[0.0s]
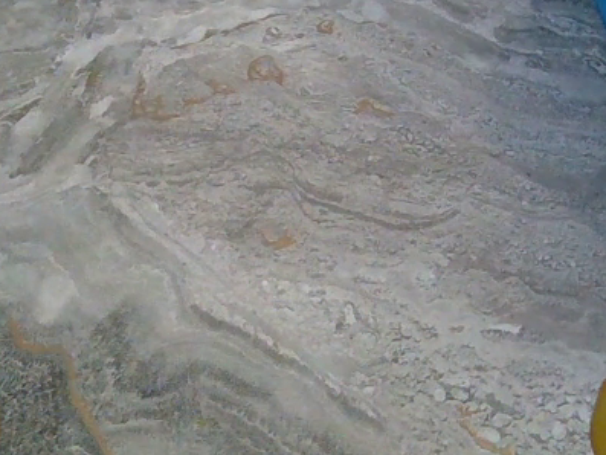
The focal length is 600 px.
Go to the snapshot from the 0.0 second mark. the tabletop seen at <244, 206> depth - 0.186 m
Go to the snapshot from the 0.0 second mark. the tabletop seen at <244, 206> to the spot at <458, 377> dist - 0.079 m
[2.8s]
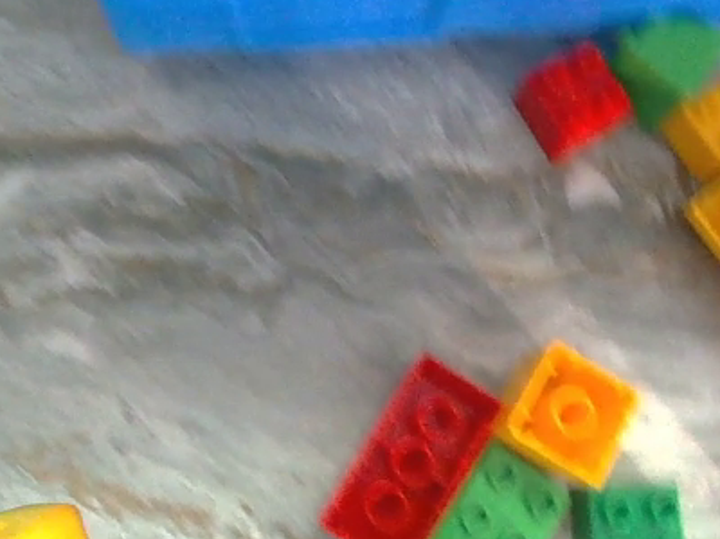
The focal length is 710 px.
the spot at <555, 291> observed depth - 0.263 m
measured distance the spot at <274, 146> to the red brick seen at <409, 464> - 0.127 m
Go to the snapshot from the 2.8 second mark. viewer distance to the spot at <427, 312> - 0.258 m
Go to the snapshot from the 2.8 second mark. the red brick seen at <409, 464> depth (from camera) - 0.227 m
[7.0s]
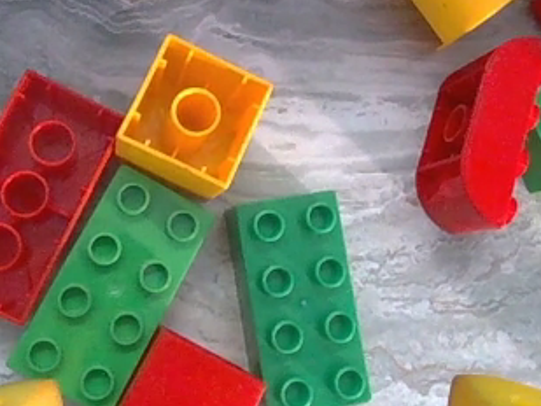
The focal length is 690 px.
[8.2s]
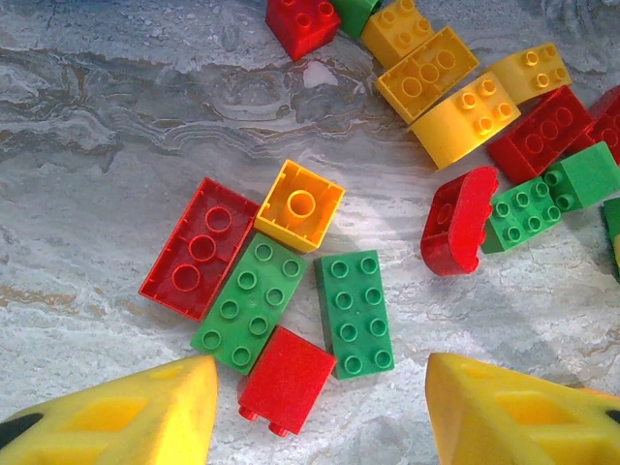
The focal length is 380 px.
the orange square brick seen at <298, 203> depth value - 0.182 m
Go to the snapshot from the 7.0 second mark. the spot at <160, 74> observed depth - 0.182 m
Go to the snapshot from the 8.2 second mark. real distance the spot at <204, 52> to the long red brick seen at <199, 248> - 0.119 m
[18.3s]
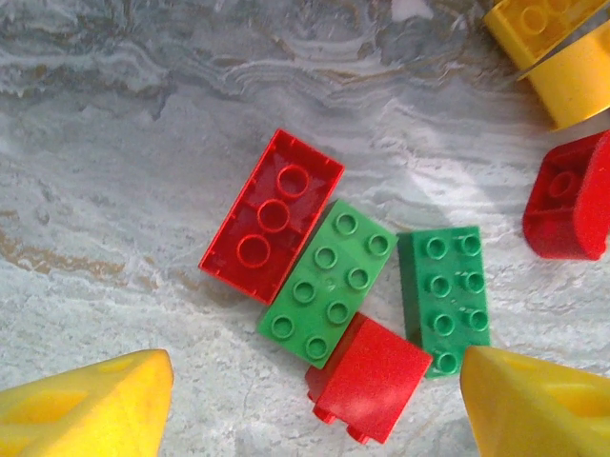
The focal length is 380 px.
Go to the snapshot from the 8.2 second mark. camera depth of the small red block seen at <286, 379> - 0.174 m
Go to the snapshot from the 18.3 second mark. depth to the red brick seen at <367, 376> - 0.141 m
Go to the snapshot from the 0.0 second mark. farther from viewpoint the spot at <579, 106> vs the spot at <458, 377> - the spot at <579, 106>
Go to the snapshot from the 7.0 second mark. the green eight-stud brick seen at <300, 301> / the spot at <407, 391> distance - 0.055 m
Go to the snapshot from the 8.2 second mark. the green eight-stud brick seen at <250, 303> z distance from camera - 0.187 m
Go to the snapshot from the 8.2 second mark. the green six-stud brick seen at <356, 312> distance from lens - 0.197 m
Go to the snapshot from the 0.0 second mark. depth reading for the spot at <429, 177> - 0.192 m
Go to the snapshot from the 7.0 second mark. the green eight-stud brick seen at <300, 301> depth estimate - 0.204 m
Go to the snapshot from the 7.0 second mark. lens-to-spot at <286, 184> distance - 0.227 m
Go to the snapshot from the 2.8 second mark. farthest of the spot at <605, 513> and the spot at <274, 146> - the spot at <274, 146>
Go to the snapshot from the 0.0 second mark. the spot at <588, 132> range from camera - 0.203 m
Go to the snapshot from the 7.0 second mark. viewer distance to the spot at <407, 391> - 0.230 m
